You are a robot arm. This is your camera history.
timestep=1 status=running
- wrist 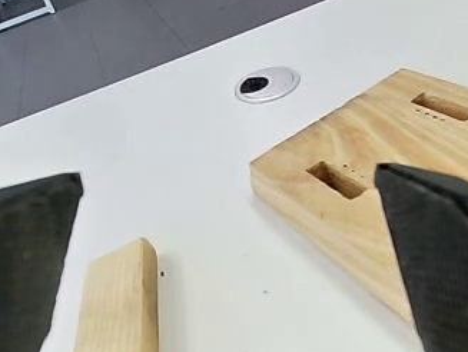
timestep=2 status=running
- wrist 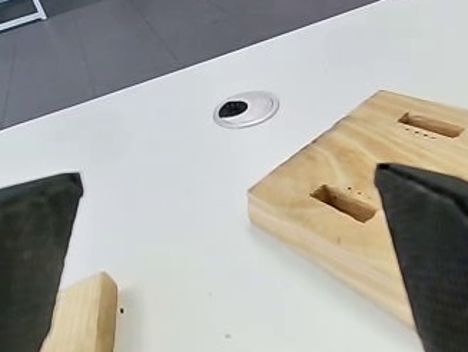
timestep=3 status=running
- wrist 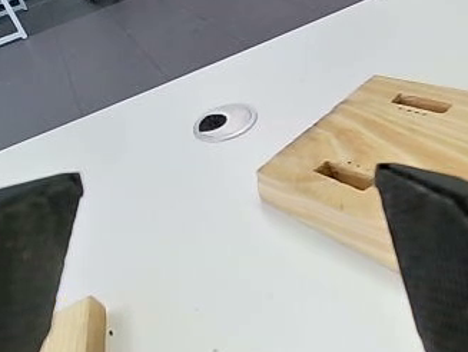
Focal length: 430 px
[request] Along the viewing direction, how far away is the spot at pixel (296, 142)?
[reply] Around 286 millimetres.
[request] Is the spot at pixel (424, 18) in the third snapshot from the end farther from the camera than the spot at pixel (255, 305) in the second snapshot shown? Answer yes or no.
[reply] Yes.
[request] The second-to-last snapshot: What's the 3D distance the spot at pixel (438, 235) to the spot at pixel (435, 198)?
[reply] Around 6 millimetres.
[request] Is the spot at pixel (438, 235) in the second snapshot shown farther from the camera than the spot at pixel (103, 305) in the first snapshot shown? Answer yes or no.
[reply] No.
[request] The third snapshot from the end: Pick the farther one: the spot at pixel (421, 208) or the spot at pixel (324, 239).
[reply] The spot at pixel (324, 239).
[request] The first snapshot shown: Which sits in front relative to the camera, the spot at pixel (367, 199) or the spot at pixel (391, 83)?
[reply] The spot at pixel (367, 199).
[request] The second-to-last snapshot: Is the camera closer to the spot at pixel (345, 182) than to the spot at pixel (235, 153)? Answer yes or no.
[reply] Yes.
